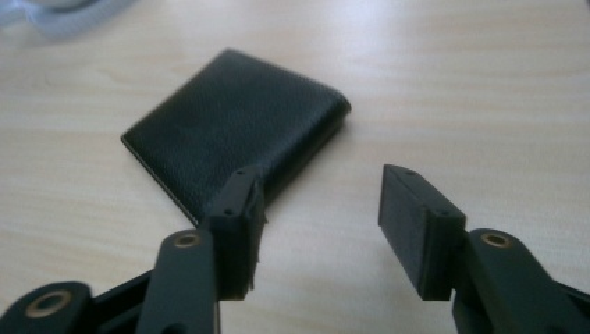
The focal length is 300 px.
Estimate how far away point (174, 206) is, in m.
0.175
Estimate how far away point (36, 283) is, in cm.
17.5
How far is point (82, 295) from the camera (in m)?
0.054
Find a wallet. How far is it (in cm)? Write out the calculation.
Location: (251, 114)
Edge pixels: (167, 193), (301, 76)
Apparent size = √((301 - 167)² + (193 - 76)²) = 178 px
Physical size ≈ 10.1 cm
Distance = focal length · physical size / apparent size = 300 · 10.1 / 178 = 17.0 cm
